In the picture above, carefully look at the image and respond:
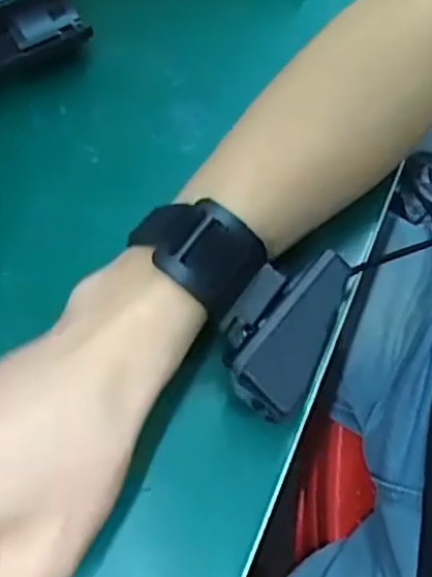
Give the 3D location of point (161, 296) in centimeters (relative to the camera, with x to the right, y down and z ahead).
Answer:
(-2.0, 0.2, 24.7)

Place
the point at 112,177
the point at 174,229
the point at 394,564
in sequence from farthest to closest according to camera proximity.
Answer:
the point at 394,564 → the point at 112,177 → the point at 174,229

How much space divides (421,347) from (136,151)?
27.0cm

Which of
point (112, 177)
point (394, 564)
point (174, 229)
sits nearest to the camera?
point (174, 229)

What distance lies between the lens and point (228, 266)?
256 mm

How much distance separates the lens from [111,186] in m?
0.332

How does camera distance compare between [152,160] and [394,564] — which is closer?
[152,160]

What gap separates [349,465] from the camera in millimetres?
593

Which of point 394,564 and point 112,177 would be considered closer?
point 112,177

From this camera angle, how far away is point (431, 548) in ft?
1.471

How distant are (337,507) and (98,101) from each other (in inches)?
16.62

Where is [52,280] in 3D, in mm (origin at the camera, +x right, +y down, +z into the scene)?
(-78, -5, 318)

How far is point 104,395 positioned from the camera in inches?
9.28

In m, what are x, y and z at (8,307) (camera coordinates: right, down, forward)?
(-0.097, 0.007, 0.315)

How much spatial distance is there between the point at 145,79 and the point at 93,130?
0.136 feet

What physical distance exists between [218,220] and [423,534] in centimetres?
30.1

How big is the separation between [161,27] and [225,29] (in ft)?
0.122

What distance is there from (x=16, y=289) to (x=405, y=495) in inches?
11.86

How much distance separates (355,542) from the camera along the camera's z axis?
0.526m

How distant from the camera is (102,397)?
0.235m

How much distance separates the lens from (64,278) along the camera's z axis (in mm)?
319

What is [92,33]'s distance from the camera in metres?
0.337
